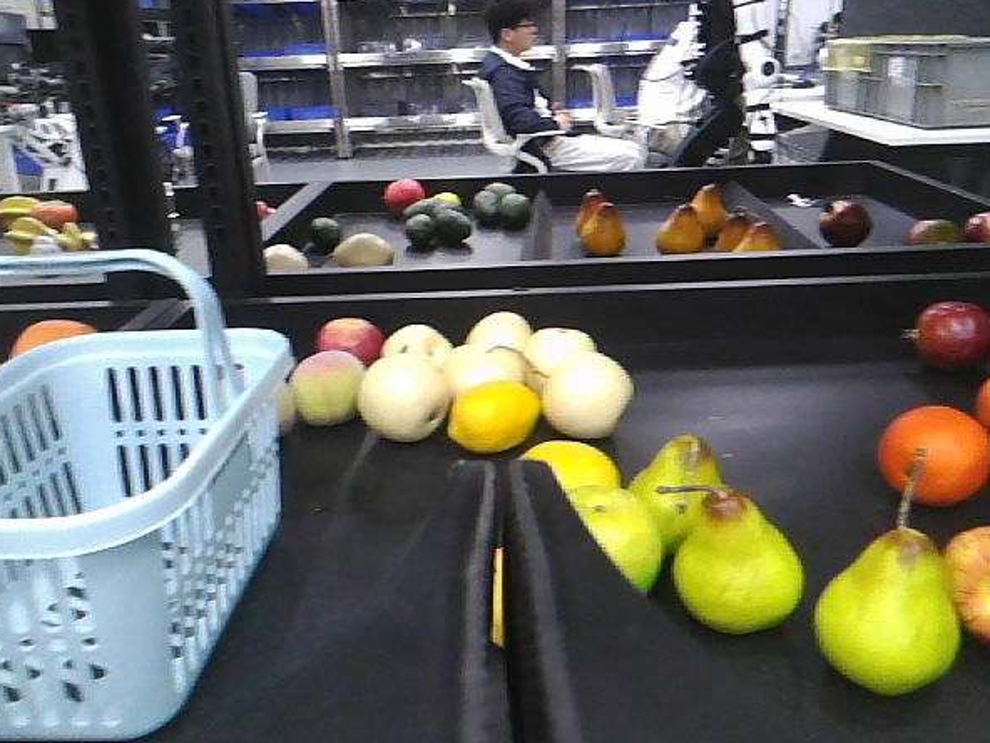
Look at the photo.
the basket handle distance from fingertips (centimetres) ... 40
